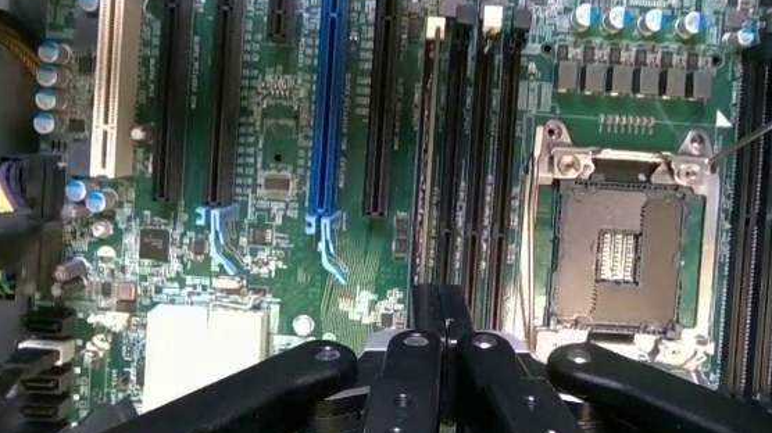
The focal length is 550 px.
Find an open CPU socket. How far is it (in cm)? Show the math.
Position in the image: (619, 247)
Opposite edges: (618, 341), (631, 151)
Span in the image = √((631 − 618)² + (341 − 151)²) = 190 px
True span ≈ 7.4 cm
Distance from the camera = focal length × true span / span in the image = 550 × 7.4 / 190 = 21.4 cm
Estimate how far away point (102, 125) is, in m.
0.201
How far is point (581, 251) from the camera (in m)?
0.212
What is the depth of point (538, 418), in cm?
8.2
